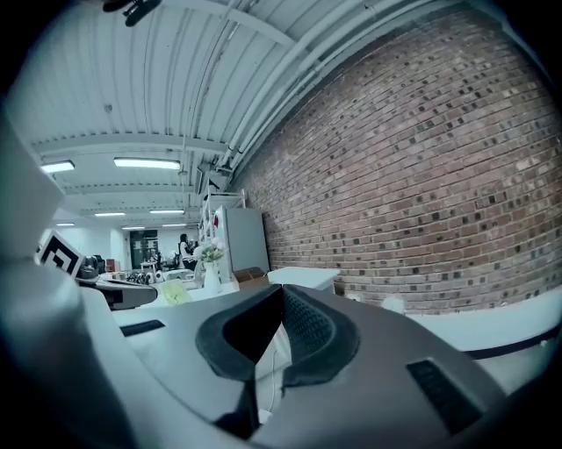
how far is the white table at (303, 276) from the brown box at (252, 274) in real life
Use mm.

Around 346 millimeters.

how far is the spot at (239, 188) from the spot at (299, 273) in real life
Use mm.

Around 2221 millimeters.

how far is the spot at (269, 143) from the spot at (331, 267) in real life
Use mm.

Around 1752 millimeters.

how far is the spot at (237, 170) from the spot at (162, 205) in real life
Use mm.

Around 3138 millimeters.

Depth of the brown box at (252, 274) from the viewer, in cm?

Maybe 80.2 centimeters.

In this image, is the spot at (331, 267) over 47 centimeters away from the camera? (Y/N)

Y

